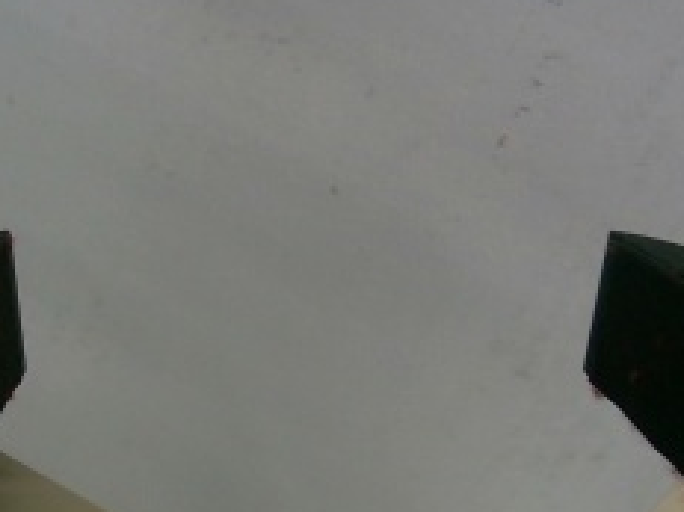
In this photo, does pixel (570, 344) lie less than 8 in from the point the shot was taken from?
No.
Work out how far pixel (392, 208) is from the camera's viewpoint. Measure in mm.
250
